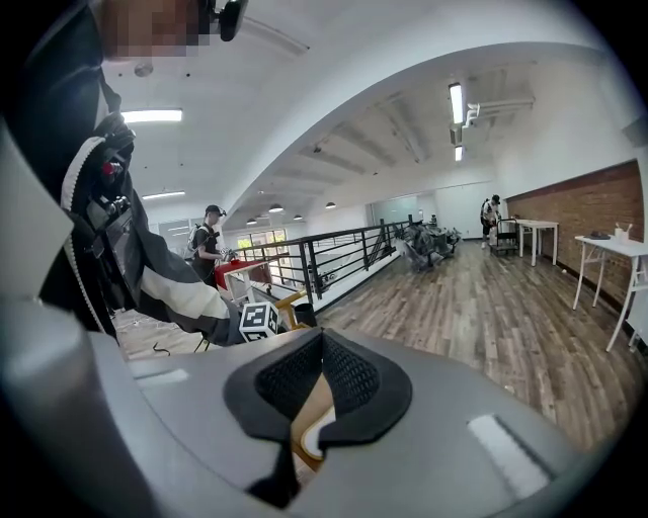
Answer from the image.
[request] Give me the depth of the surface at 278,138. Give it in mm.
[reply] ~1741 mm
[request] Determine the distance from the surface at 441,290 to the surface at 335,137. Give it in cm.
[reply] ~416.3 cm
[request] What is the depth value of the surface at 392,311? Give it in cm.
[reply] ~168.1 cm
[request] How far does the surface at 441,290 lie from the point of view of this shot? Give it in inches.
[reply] ~71.7 in
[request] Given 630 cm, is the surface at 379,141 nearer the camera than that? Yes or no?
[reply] yes
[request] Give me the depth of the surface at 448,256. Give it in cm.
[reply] ~328.9 cm
